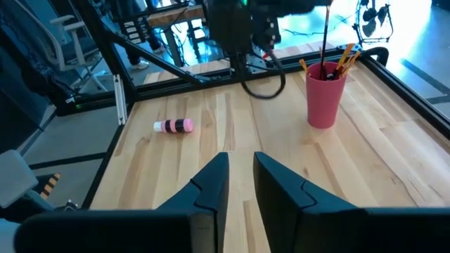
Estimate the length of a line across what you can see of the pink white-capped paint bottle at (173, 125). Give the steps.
Actual size ~ 10.8 cm
Endpoints: (153, 125), (193, 125)
Apparent size = 193 - 153 = 40 px
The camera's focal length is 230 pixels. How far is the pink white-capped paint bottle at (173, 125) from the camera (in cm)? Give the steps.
Distance = focal length * actual size / apparent size = 230 * 10.8 / 40 = 62.1 cm
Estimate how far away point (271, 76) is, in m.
0.719
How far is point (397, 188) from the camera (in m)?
0.381
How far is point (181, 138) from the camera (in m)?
0.582
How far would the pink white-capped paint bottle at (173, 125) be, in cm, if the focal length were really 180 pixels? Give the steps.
Distance = focal length * actual size / apparent size = 180 * 10.8 / 40 = 48.6 cm
